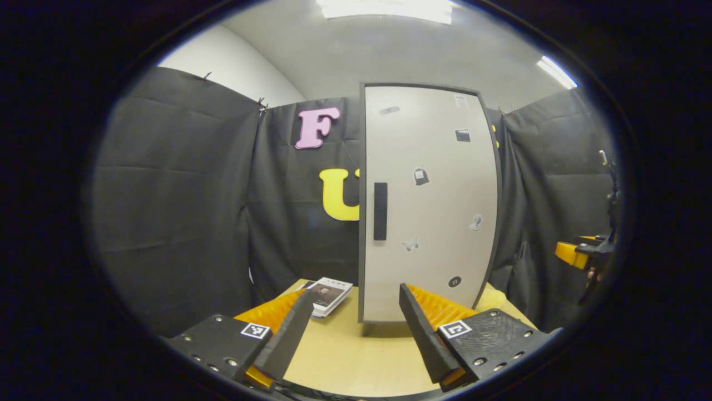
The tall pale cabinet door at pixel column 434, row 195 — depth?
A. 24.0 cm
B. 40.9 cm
B.
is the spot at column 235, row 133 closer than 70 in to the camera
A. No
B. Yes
B.
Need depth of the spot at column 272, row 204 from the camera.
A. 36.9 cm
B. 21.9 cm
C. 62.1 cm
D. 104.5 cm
D.
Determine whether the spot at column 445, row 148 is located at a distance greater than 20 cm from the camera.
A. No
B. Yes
B.
